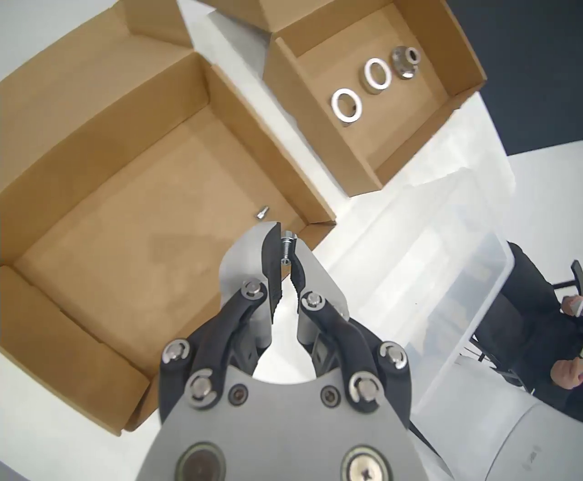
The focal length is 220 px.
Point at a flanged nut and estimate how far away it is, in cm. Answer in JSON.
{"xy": [405, 60], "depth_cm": 33.6}
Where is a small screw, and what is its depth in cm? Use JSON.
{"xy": [287, 241], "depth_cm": 13.3}
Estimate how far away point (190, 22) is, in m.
0.26
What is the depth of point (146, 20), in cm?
23.3
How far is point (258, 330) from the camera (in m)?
0.09
